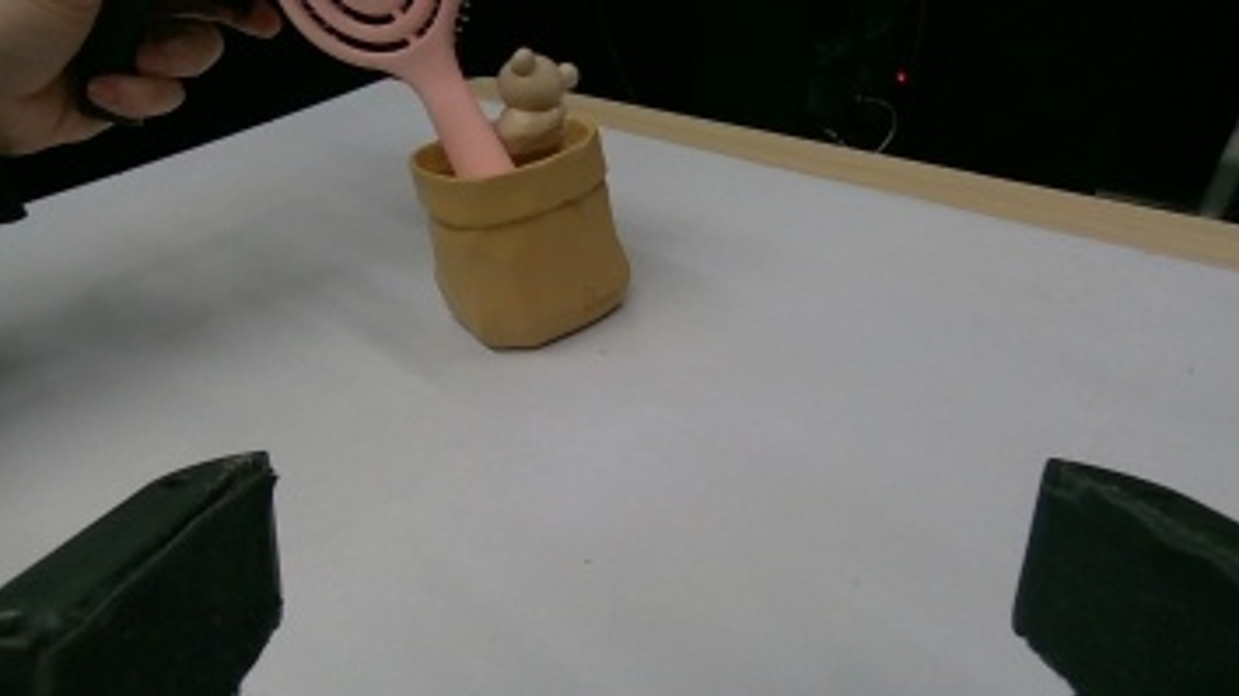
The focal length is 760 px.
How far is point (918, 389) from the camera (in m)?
0.276
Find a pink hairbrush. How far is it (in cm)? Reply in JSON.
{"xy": [386, 36], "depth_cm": 28.9}
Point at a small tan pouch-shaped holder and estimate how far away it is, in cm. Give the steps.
Position in the image: (530, 260)
Endpoints: (435, 256), (609, 217)
Size in the image = sqrt((609 - 435)^2 + (256 - 217)^2) = 178 px
Real size: about 7.2 cm
Distance = focal length * real size / size in the image = 760 * 7.2 / 178 = 30.7 cm
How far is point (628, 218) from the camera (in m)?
0.410
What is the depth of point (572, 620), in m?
0.217
